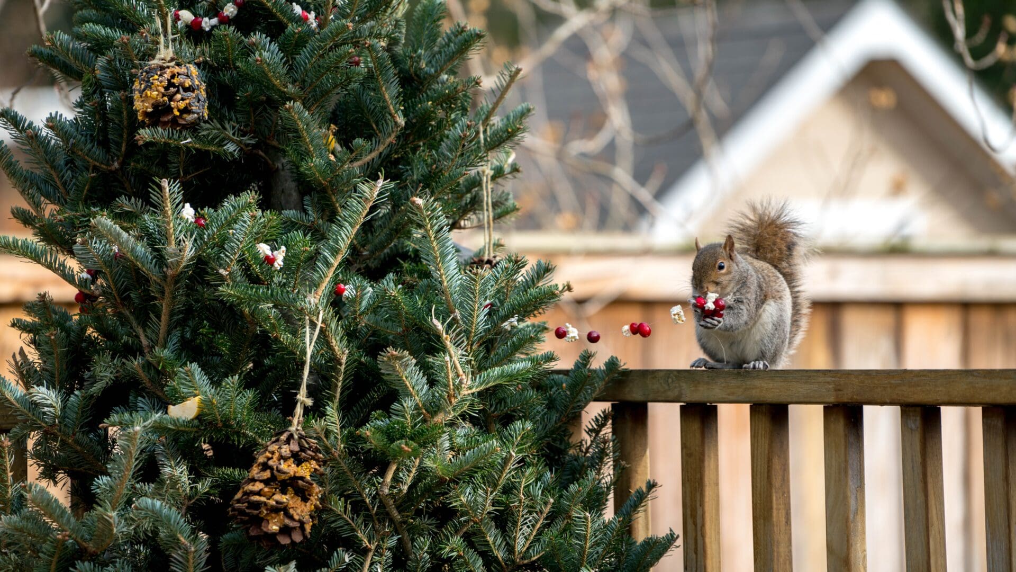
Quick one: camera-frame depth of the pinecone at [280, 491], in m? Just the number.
1.26
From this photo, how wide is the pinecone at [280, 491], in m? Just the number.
0.07
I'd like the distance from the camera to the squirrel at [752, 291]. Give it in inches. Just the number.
67
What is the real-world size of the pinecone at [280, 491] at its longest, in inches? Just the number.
4
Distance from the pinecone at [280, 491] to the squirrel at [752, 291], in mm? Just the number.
697
